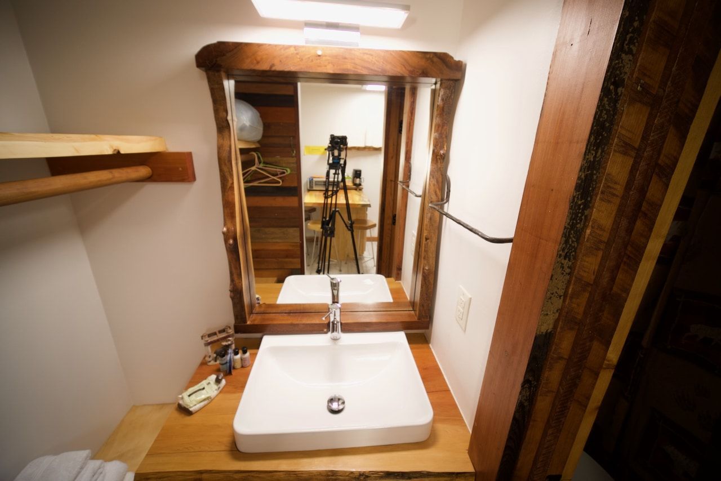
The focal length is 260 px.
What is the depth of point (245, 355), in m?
0.93
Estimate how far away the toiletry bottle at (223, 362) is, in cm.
90.5
